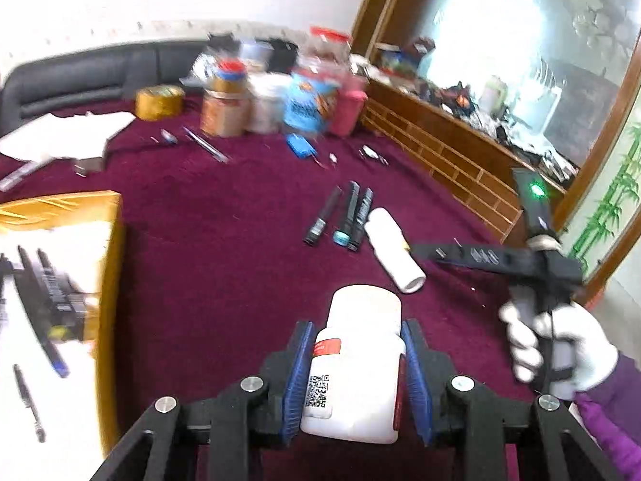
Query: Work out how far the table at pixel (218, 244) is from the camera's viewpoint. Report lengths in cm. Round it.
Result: That's 27 cm.
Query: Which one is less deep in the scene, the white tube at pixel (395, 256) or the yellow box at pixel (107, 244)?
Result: It's the yellow box.
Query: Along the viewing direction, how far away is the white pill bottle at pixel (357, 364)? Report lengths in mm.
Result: It's about 94 mm away.
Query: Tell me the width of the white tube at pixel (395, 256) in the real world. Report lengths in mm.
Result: Around 41 mm across.
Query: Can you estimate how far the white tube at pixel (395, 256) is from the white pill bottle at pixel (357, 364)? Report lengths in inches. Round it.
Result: That's roughly 9 in.
